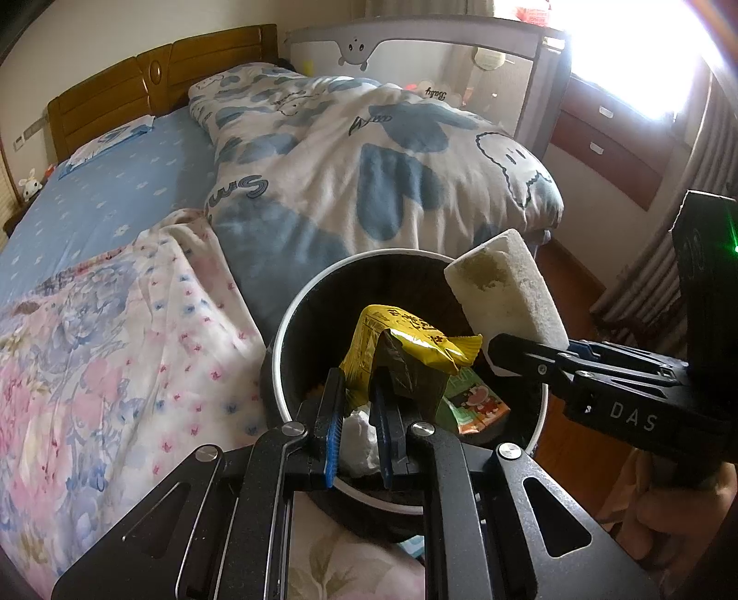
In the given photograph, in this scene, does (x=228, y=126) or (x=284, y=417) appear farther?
(x=228, y=126)

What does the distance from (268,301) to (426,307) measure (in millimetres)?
151

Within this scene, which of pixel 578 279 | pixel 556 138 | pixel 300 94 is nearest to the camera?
pixel 300 94

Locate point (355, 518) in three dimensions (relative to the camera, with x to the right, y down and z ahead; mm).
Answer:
(0, 123, 128)

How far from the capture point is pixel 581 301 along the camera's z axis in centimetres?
107.7

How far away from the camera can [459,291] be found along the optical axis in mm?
146

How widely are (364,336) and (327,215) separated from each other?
0.697 ft

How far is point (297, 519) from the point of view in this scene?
0.13m

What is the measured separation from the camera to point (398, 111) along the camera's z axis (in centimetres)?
43.7

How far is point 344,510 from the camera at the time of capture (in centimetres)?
13.1

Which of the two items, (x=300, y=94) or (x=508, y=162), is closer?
(x=508, y=162)

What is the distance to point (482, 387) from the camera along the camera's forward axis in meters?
0.21

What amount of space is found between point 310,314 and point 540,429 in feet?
0.62

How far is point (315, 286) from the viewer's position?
0.21 m

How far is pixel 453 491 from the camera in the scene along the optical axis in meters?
0.05

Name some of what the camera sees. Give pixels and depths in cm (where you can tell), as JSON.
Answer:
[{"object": "round trash bin", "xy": [299, 302], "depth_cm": 19.6}, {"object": "bed", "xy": [116, 203]}, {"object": "floral quilt", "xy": [92, 369]}, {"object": "orange carton", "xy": [480, 409], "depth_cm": 19.7}, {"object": "crumpled yellow snack wrapper", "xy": [411, 341], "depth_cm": 9.2}, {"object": "blue-and-white duvet", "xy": [369, 161], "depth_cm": 33.3}]

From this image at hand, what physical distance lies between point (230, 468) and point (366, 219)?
26.5 cm

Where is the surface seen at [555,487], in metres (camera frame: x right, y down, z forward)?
(0.050, 0.046, 0.046)
